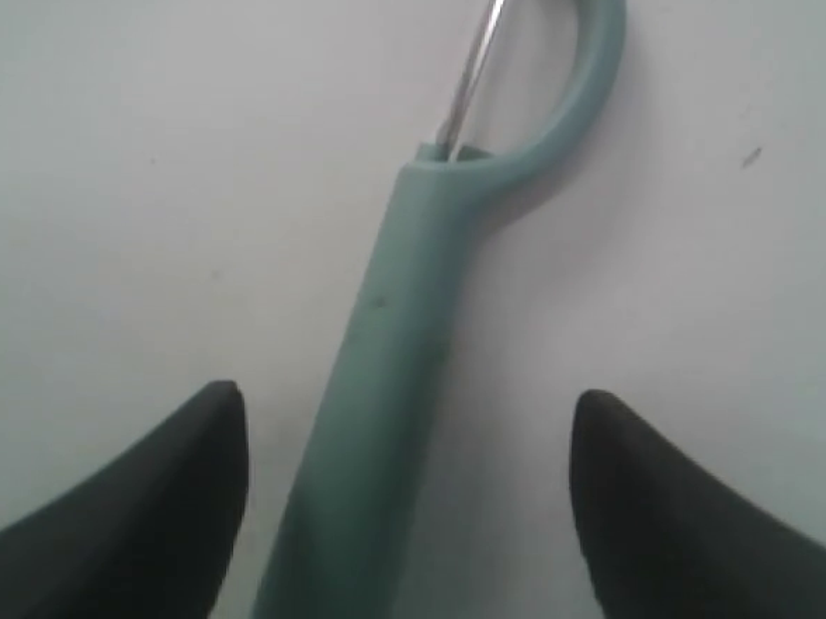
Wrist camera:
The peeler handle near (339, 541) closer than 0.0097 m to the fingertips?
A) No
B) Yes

A

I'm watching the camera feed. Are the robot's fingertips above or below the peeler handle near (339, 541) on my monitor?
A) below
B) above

B

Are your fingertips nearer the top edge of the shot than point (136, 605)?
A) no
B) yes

B

